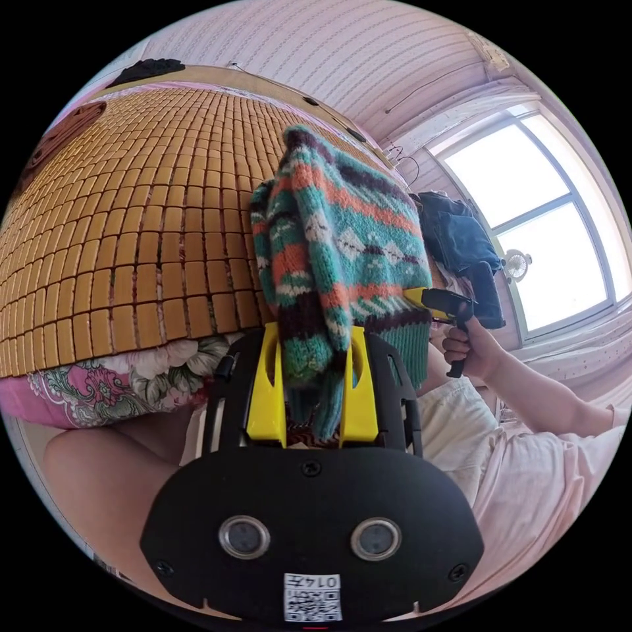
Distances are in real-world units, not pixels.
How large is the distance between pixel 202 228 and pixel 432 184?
1.994 m

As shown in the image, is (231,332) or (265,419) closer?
(265,419)

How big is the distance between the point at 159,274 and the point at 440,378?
0.431 meters

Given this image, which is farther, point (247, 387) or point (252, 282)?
point (252, 282)

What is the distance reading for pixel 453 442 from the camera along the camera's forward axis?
0.647 feet

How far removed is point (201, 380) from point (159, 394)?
0.141ft

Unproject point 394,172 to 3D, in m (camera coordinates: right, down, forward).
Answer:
(0.484, -0.968, 0.917)

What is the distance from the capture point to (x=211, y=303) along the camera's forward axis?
0.152 metres

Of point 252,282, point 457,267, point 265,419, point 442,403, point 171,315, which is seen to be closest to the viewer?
point 265,419

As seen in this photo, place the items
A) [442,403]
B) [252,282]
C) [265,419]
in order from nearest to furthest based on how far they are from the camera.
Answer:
[265,419] → [252,282] → [442,403]

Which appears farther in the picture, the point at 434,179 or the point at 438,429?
the point at 434,179

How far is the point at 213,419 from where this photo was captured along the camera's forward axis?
0.201ft

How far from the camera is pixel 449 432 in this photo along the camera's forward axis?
21.2cm

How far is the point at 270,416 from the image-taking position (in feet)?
0.214

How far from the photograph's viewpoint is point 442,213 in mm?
574

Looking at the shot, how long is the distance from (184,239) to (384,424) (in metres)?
0.218

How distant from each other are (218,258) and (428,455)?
364 mm

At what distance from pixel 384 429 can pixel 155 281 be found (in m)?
0.195

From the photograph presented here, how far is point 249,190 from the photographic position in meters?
0.207

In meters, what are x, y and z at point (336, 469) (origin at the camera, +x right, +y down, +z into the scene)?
(0.005, 0.044, 0.045)

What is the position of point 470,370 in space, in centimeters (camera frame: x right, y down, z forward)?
(22.1, 7.2, 21.4)

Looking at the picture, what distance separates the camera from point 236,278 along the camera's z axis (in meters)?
0.170

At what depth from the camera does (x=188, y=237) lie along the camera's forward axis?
148 mm
